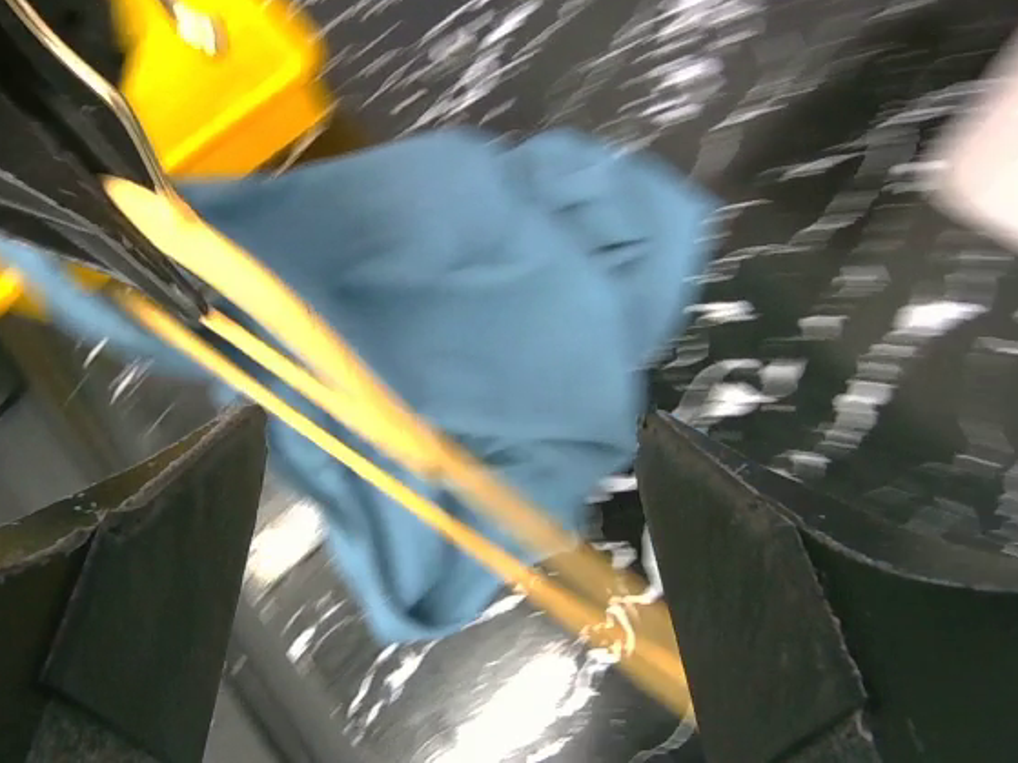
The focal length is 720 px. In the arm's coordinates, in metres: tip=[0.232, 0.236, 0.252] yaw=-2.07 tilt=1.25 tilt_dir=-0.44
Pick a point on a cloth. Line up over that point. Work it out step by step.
Cloth: pixel (509, 281)
Going straight down, the gripper lands at: (539, 537)
Offset right in the image ≈ -0.005 m
Offset up in the image ≈ 0.122 m
Image right, in the arm's axes = (cos(yaw), sin(yaw)) = (cos(-2.07), sin(-2.07)) = (-0.479, -0.878)
Image up, in the arm's axes = (-sin(yaw), cos(yaw)) = (0.878, -0.479)
Move = offset right · image right + offset up · image up = -0.005 · (-0.479, -0.878) + 0.122 · (0.878, -0.479) = (0.110, -0.054) m
Goal = tip + move = (0.232, 0.236) + (0.110, -0.054) = (0.342, 0.182) m
Distance to move = √(0.110² + (-0.054)²) = 0.123 m
Lined up already (within 0.02 m)? 0.123 ≥ 0.02, so no
